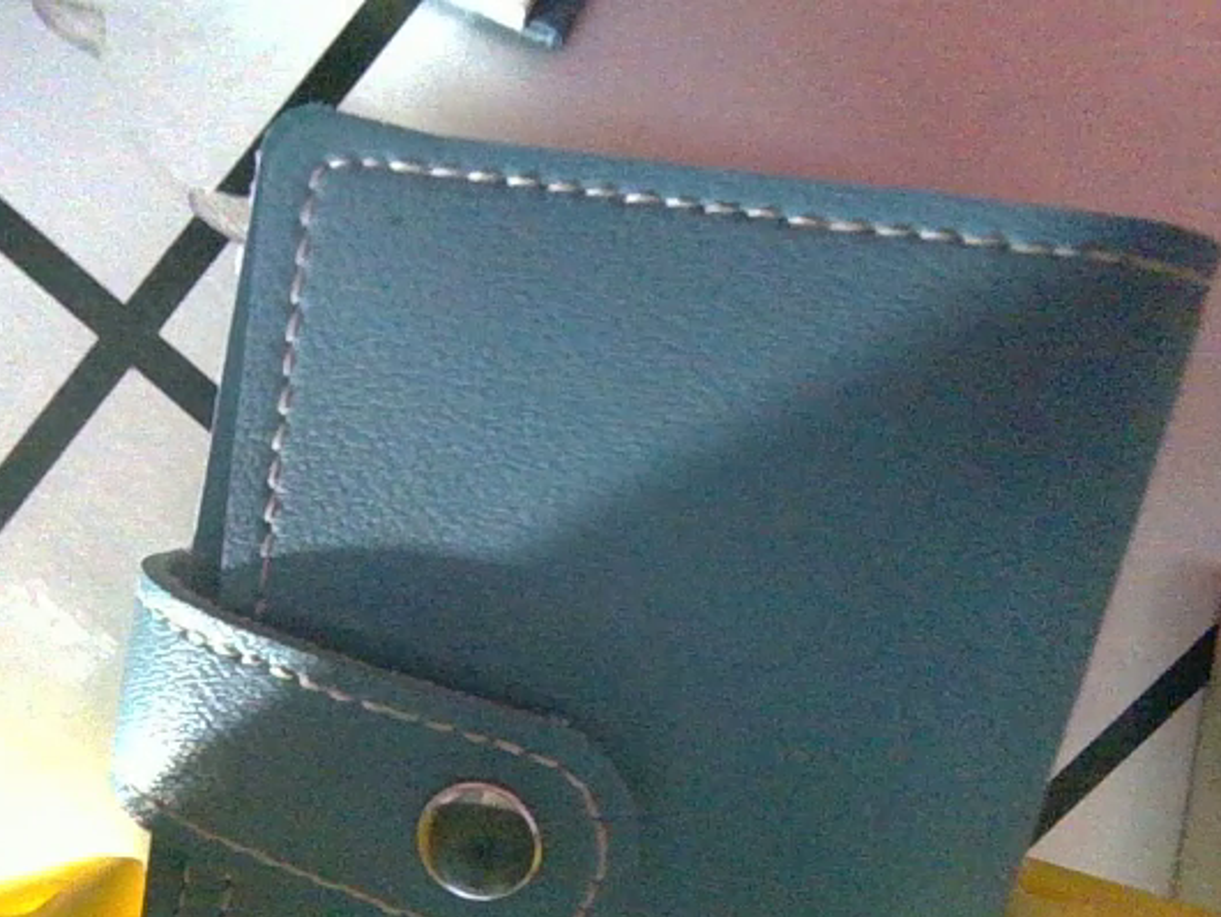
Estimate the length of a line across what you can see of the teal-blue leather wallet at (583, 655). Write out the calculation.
True span ≈ 6.6 cm
Edge pixels: (139, 596), (1066, 721)
Apparent span = √((1066 - 139)² + (721 - 596)²) = 935 px
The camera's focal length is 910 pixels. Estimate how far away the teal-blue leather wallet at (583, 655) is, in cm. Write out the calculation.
Distance = focal length × true span / apparent span = 910 × 6.6 / 935 = 6.4 cm
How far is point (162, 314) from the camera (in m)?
0.09
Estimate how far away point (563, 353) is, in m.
0.06
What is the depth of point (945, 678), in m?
0.06
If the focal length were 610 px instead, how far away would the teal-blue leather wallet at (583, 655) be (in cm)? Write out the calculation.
Distance = focal length × true span / apparent span = 610 × 6.6 / 935 = 4.3 cm
